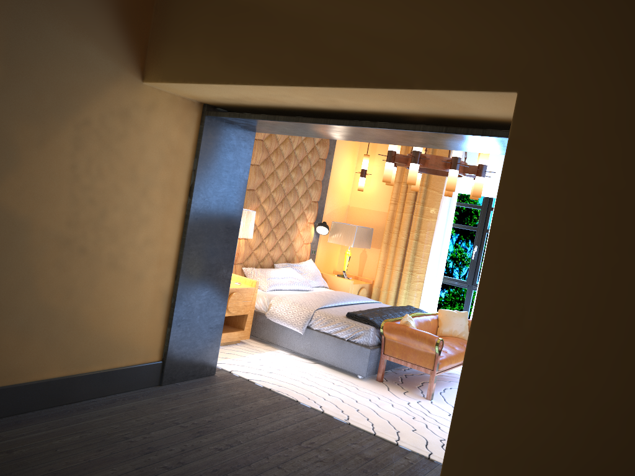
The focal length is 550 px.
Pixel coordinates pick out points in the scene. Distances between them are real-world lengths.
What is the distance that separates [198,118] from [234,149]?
0.43m

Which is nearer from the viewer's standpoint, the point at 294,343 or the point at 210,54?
the point at 210,54

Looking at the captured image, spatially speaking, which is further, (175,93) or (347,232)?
(347,232)

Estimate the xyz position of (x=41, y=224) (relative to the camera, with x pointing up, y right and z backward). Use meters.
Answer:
(0.15, -1.66, -3.30)

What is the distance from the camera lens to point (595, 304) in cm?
210

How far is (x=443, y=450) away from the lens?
3984mm

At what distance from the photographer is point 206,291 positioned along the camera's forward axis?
4.49 metres

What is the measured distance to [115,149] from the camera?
361 centimetres

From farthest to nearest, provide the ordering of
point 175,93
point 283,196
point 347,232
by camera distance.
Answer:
point 347,232 > point 283,196 > point 175,93

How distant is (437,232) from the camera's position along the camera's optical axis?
737 centimetres

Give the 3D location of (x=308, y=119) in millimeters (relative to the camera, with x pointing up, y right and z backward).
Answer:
(845, -59, -3581)

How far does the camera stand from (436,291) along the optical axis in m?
7.42

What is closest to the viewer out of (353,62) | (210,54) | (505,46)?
(505,46)

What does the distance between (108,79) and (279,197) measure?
11.5ft

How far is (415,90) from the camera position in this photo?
2568mm

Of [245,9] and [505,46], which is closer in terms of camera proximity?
[505,46]

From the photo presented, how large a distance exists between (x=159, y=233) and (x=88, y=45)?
135 centimetres

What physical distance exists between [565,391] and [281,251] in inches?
203

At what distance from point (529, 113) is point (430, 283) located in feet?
17.4

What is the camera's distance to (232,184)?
449 centimetres

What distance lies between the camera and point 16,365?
334cm

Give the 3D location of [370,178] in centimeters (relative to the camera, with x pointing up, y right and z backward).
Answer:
(106, 79, -817)

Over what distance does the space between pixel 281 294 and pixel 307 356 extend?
85cm
